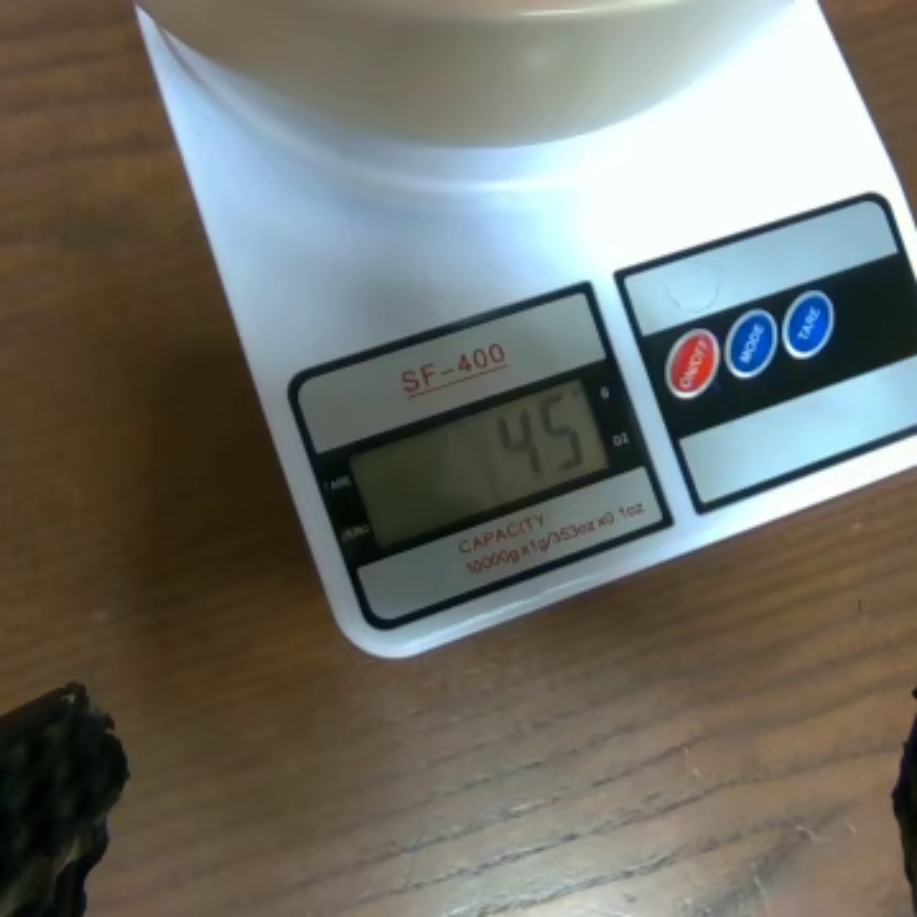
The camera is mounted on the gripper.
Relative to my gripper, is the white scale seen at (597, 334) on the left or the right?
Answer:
Aligning the TCP with the white scale seen at (597, 334) requires a shift to the right.
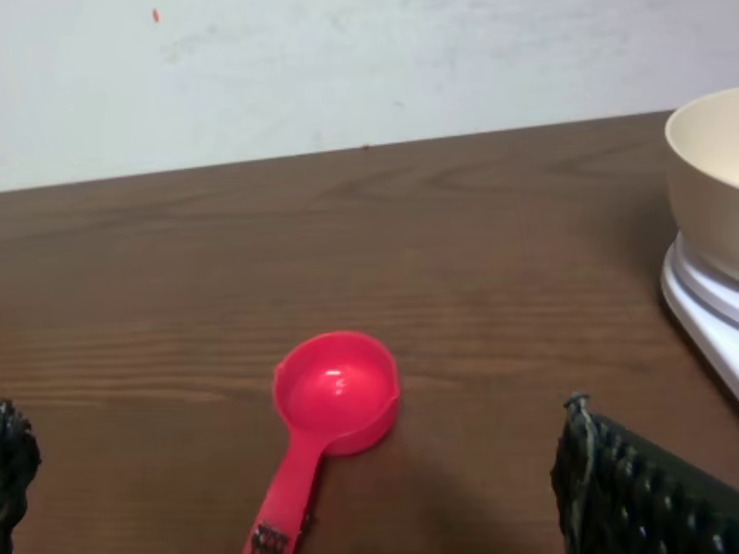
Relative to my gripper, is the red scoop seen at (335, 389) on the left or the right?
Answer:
Aligning the TCP with the red scoop seen at (335, 389) requires a shift to the right.
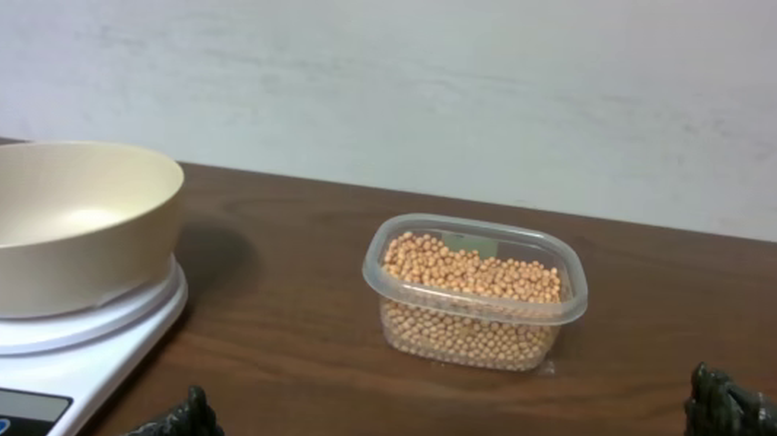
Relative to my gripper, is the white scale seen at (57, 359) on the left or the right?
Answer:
Aligning the TCP with the white scale seen at (57, 359) requires a shift to the left.
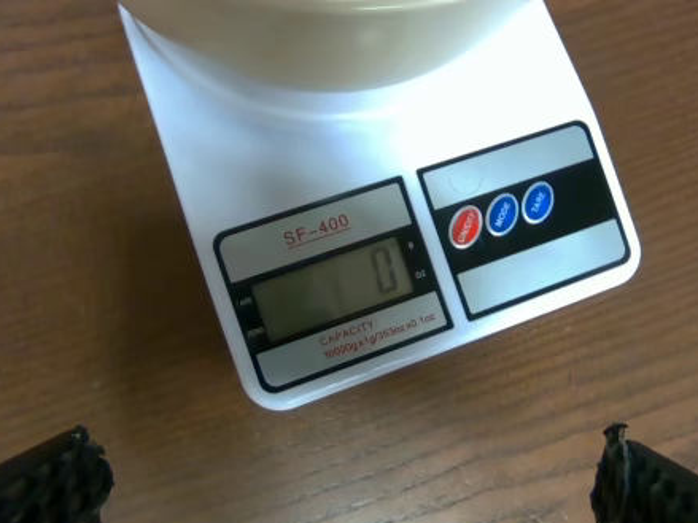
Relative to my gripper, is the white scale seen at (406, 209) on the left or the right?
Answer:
Aligning the TCP with the white scale seen at (406, 209) requires a shift to the right.
